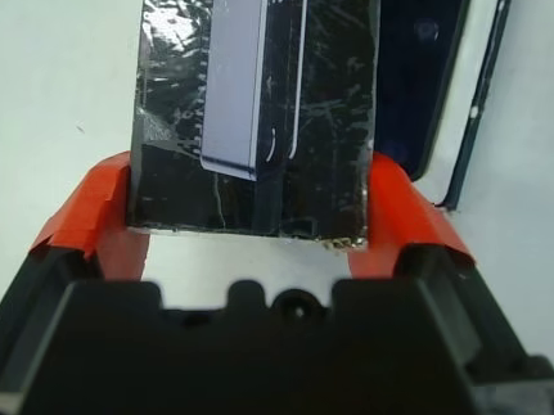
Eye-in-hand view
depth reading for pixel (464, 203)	137 mm
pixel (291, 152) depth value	96 mm
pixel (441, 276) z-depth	79 mm
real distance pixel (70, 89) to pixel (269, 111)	104 mm
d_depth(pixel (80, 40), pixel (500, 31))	35 mm
